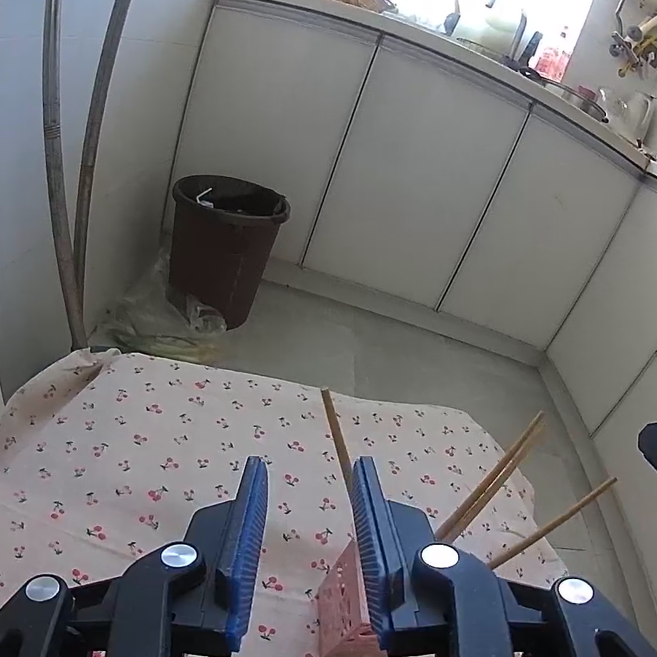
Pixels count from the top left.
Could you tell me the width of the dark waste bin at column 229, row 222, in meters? 0.211 m.
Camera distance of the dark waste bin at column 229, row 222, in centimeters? 82.6 cm.
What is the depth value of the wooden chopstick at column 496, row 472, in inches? 11.4 in.
